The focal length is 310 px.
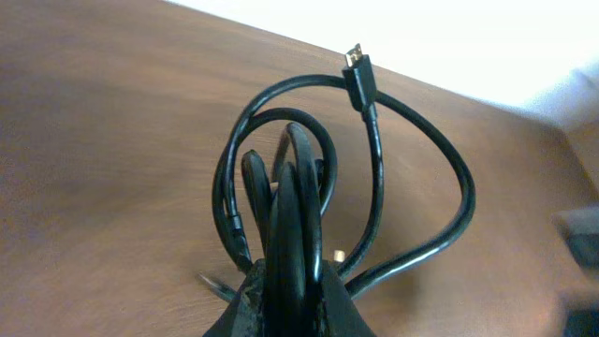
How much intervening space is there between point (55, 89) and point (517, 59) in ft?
2.395

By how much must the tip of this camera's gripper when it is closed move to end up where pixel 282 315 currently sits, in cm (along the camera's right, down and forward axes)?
(-0.3, 0.1, -2.3)

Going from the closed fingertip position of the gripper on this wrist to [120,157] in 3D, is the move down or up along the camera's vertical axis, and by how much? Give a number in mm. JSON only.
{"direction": "up", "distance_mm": 44}

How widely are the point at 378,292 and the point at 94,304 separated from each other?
26.8cm

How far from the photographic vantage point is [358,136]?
0.438 m

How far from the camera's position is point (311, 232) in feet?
0.273

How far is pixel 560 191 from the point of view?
687 millimetres

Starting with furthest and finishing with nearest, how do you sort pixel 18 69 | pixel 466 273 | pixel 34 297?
1. pixel 466 273
2. pixel 18 69
3. pixel 34 297

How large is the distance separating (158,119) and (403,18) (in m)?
0.382

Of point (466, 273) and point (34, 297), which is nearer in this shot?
point (34, 297)

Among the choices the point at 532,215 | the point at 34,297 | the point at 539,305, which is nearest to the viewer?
the point at 34,297

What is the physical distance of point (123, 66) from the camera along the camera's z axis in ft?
1.019

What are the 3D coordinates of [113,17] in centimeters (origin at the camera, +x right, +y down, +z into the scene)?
(-20.5, -16.7, 33.0)

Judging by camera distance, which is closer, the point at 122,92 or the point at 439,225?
the point at 122,92

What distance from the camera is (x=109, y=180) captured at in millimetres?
259

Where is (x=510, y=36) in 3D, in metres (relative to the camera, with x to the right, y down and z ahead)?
(0.368, -0.233, 0.526)

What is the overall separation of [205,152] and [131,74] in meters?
0.111

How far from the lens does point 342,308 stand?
0.065 m

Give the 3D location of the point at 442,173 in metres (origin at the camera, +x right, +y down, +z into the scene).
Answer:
(0.232, 0.007, 0.495)

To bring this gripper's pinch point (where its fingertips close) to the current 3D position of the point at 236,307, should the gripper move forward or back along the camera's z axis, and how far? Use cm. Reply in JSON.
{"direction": "back", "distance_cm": 3.0}

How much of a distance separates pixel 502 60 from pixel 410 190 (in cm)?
36.4

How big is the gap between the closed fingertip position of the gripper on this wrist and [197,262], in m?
0.196

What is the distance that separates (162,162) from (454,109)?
1.844ft

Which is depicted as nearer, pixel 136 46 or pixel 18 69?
pixel 18 69

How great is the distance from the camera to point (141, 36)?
337 mm

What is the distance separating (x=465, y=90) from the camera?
65.3 centimetres

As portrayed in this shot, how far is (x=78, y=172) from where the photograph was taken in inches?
9.84
